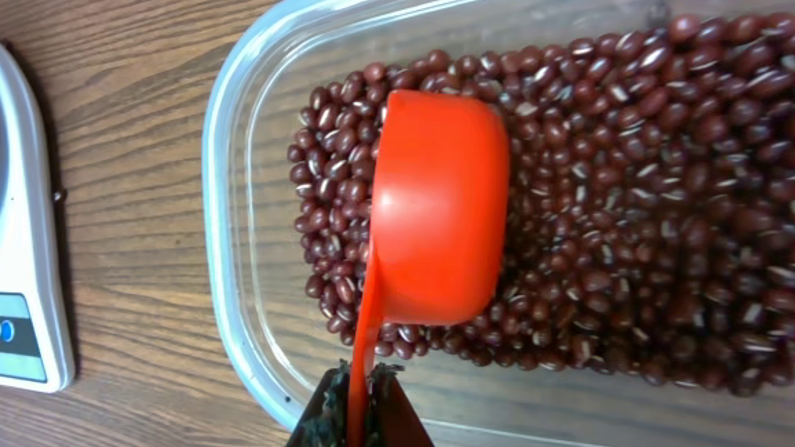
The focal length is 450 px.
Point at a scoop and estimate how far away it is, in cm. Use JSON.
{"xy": [440, 191], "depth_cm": 9.7}
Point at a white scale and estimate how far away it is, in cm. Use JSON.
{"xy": [3, 344], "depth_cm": 26.9}
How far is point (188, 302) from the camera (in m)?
0.229
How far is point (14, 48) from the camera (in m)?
0.272
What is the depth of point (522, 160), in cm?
12.4
